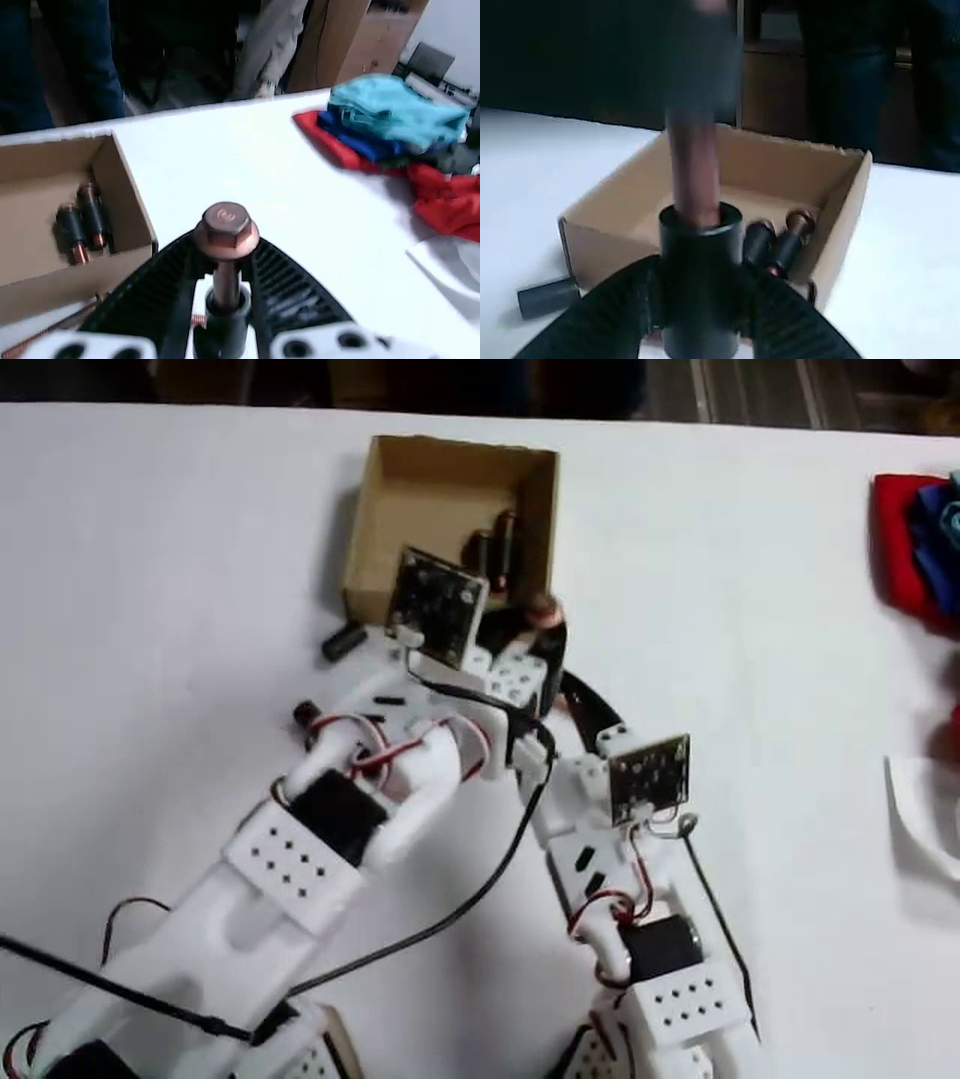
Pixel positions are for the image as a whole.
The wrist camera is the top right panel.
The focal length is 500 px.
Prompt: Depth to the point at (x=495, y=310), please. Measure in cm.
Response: 30.2

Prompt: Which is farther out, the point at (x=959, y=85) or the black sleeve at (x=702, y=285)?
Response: point at (x=959, y=85)

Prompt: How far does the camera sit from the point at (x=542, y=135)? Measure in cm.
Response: 52.1

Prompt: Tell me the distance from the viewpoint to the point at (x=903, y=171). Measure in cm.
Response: 43.7

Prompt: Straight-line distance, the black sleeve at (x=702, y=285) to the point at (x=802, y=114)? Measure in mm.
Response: 1028

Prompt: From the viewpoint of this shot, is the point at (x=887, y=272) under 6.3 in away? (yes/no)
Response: No

